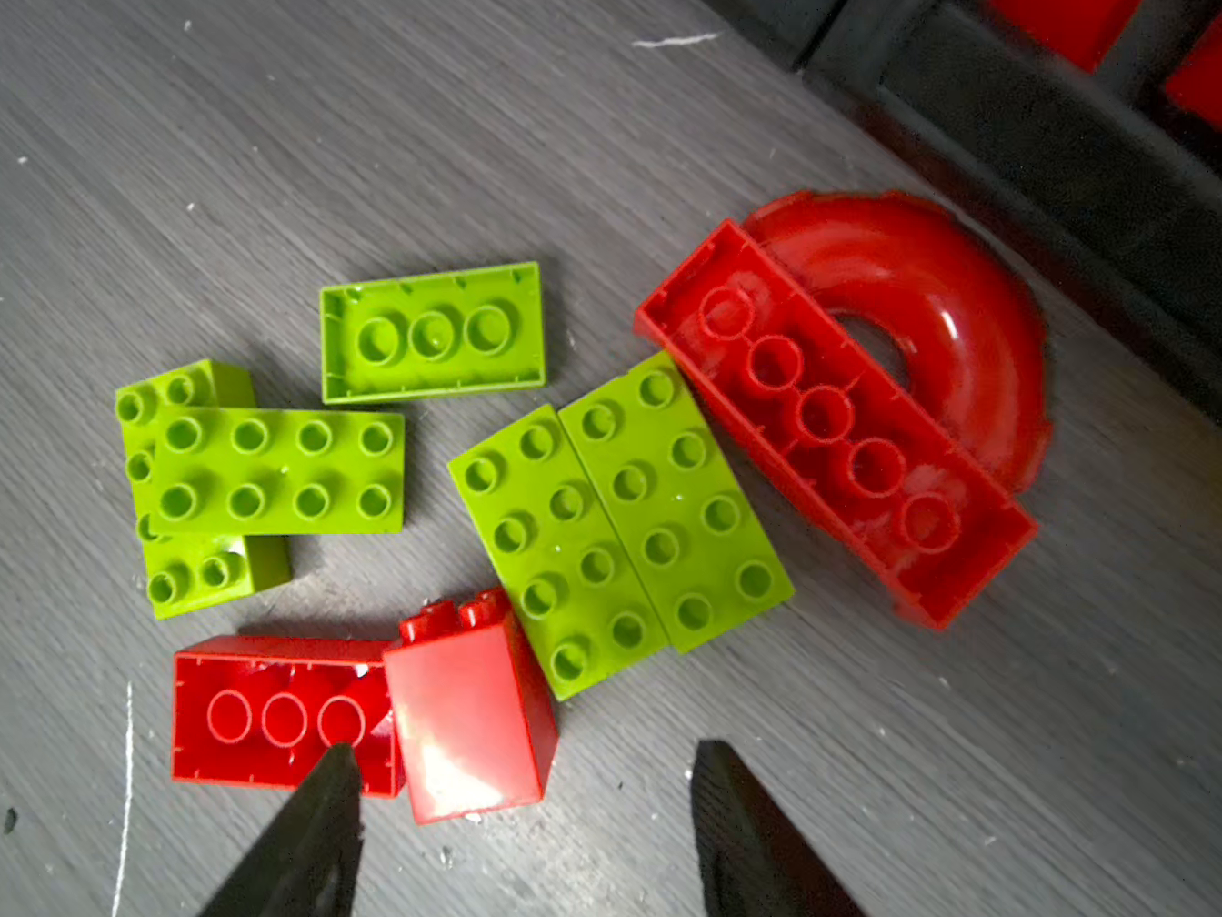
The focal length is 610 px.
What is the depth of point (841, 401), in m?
0.146
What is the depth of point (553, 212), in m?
0.180
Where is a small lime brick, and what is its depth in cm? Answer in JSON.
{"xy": [426, 336], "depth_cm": 17.6}
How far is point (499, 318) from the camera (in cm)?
17.3
